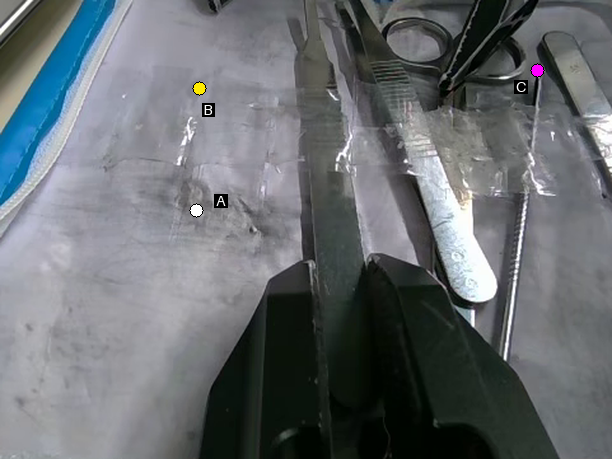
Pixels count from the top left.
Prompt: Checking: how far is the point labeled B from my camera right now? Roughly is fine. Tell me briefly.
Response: I'd estimate 14 cm.

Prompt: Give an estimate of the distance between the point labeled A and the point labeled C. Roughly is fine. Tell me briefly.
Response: They're about 11 cm apart.

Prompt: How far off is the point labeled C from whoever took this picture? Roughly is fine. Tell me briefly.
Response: I'd say 15 cm.

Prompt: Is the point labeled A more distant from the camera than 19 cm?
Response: No

